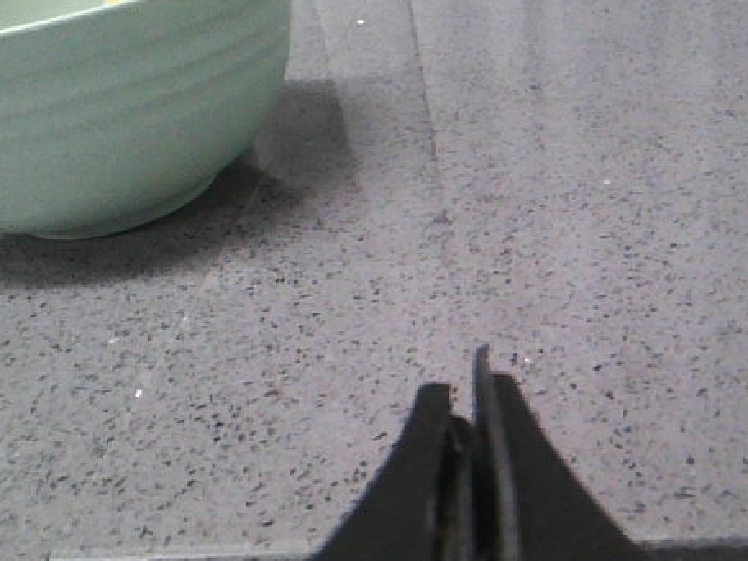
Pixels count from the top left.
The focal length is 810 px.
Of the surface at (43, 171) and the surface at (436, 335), the surface at (43, 171) is higher.
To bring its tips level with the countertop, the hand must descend 7 centimetres.
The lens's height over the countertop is 15 centimetres.
